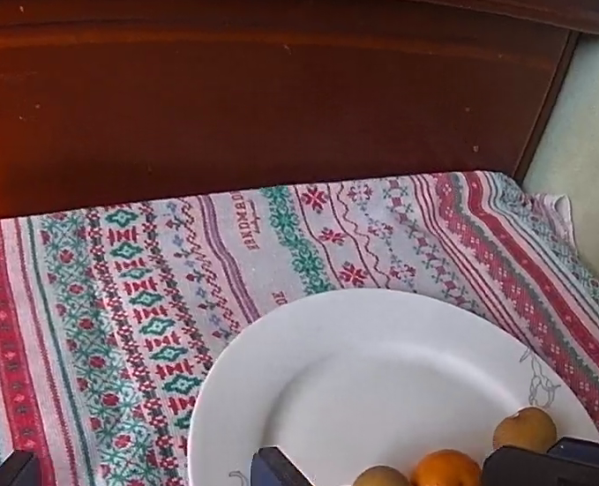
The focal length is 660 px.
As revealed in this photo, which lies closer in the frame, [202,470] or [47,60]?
[202,470]

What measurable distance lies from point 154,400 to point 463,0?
26.7cm

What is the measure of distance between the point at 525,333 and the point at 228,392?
0.188 meters

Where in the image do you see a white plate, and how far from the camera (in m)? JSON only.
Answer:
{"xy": [368, 366], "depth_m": 0.314}

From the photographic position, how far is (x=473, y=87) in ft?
1.354

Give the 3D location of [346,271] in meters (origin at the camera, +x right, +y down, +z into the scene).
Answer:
(0.026, 0.015, 0.368)

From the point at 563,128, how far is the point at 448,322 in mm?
219

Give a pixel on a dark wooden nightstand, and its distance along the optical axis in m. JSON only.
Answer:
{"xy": [191, 68], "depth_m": 0.328}

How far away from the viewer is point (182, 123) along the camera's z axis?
347 millimetres

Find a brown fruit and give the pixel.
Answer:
(380,481)

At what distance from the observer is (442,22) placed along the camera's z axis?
366mm

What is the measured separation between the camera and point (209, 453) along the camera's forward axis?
0.245m

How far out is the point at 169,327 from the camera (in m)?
0.301

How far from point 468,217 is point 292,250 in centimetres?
14.5

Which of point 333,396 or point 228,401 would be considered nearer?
point 228,401

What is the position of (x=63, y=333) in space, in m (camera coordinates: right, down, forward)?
(-0.107, 0.041, 0.284)

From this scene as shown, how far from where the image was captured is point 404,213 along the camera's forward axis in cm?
41.7

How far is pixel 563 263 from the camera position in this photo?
1.375 feet

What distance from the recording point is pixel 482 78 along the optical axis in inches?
16.16

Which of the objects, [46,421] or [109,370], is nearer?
[46,421]
